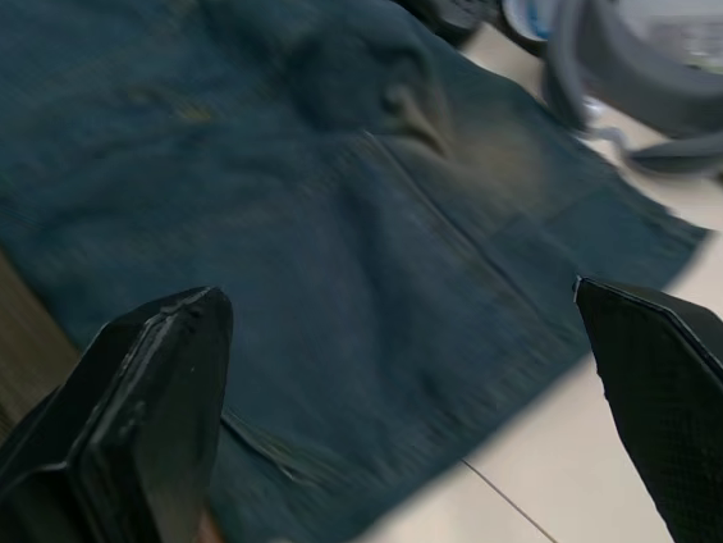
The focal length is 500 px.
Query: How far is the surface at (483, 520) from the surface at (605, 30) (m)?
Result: They're about 0.445 metres apart.
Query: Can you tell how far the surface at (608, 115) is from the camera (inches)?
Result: 18.4 inches or so.
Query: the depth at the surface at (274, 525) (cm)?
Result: The surface at (274, 525) sits about 21.9 centimetres away.
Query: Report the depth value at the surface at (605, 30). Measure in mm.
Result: That's 459 millimetres.
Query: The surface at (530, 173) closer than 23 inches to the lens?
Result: yep
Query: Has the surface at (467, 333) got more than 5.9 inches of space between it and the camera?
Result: yep
